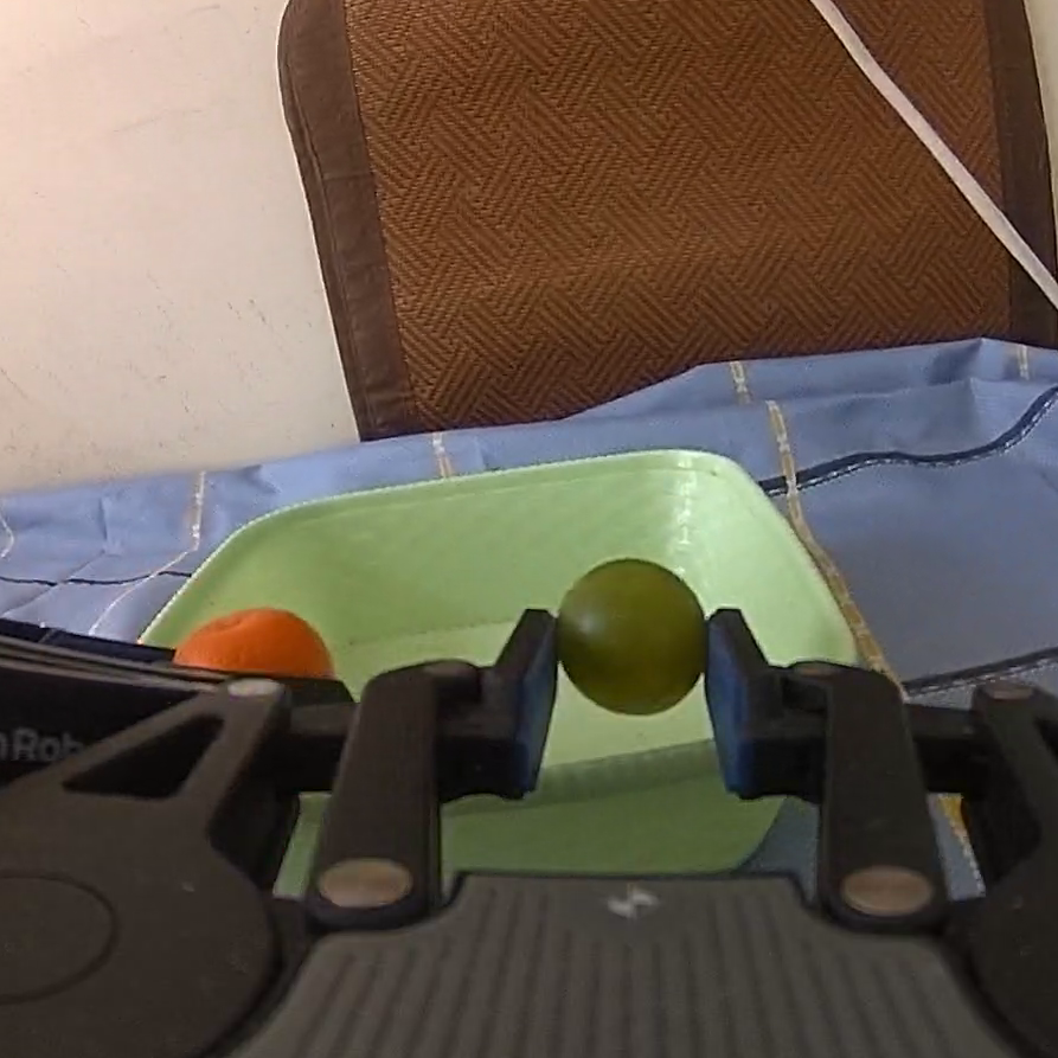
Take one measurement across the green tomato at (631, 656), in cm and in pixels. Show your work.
Actual size ≈ 2.6 cm
Endpoints: (631, 559), (631, 713)
Size in pixels = 713 − 559 = 154 px
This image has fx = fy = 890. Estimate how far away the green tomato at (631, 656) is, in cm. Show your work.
Distance = focal length × actual size / size in pixels = 890 × 2.6 / 154 = 15.0 cm
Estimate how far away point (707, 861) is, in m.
0.175
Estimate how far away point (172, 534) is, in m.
0.445
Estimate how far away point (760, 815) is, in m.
0.171
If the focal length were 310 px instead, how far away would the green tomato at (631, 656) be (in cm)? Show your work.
Distance = focal length × actual size / size in pixels = 310 × 2.6 / 154 = 5.2 cm
